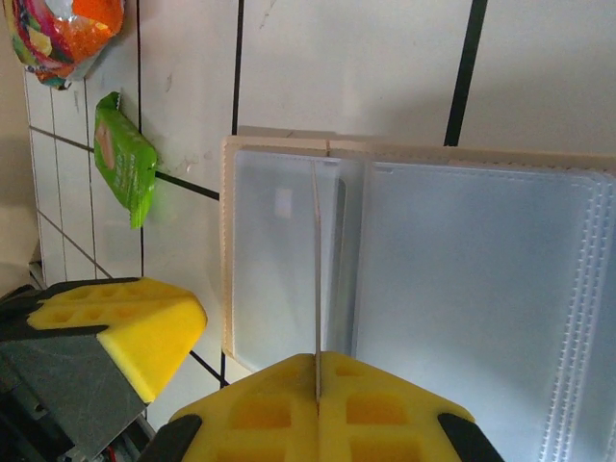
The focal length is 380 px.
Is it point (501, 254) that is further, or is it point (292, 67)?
point (292, 67)

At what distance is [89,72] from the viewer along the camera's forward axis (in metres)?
0.281

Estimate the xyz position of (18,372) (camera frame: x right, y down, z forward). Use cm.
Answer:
(-10.1, 4.8, 13.2)

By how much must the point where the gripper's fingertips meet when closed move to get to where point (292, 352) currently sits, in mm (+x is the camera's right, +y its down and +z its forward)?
(-8, 12, 58)

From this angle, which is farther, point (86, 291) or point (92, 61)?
point (92, 61)

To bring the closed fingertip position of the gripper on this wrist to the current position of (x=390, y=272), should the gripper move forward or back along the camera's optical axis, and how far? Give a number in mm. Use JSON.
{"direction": "forward", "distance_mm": 20}

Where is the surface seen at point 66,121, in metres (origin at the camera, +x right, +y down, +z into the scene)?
(-0.216, -0.102, 0.338)

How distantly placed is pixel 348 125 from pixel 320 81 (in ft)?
0.066

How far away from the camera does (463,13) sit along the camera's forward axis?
0.096 metres

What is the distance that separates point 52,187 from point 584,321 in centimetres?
46.9

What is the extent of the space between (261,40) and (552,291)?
13.2 centimetres

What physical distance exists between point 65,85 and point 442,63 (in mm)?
287

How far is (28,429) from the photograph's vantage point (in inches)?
5.71

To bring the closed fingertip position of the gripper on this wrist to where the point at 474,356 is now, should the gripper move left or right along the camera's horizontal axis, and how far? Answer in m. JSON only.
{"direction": "right", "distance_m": 0.041}

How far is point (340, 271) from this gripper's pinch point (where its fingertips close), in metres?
0.042

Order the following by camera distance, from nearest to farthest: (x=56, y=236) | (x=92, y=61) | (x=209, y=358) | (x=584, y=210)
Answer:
1. (x=584, y=210)
2. (x=209, y=358)
3. (x=92, y=61)
4. (x=56, y=236)

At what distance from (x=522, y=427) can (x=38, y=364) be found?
152 millimetres

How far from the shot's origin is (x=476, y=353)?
0.098 m

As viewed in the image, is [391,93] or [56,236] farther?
[56,236]

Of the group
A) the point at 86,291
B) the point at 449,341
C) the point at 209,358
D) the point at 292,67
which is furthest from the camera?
the point at 209,358

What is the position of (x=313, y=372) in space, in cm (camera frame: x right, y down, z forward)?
(0.1, 2.9, 8.0)

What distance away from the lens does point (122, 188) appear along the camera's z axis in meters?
0.230

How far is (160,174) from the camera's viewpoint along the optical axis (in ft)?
0.739

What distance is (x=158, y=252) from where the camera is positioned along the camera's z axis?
0.241 m

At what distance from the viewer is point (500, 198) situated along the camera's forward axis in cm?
8.9

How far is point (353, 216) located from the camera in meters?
0.120

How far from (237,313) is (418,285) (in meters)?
0.096
